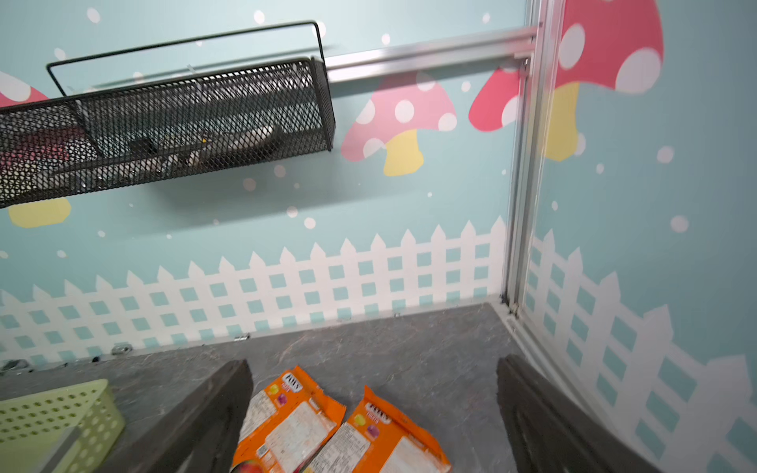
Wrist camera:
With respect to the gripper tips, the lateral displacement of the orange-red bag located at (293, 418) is 4.5 inches to the left.
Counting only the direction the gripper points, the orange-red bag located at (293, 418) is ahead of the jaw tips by 6.2 inches.
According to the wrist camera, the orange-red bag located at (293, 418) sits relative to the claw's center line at 11.8 inches down.
